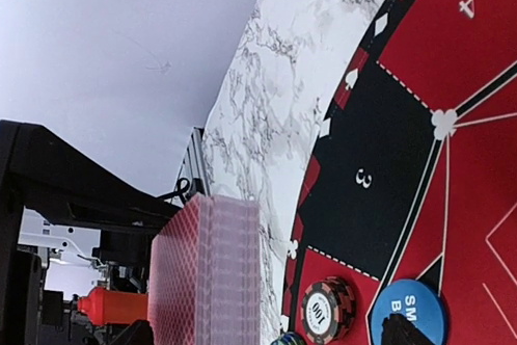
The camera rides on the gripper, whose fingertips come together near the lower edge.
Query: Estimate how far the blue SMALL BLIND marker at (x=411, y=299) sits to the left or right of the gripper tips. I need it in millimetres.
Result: About 70 millimetres right.
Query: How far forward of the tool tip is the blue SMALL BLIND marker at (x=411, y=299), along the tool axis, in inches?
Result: 1.9 inches from the fingertips.
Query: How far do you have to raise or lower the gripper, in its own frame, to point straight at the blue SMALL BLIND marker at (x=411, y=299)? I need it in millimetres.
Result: It's 42 millimetres down.
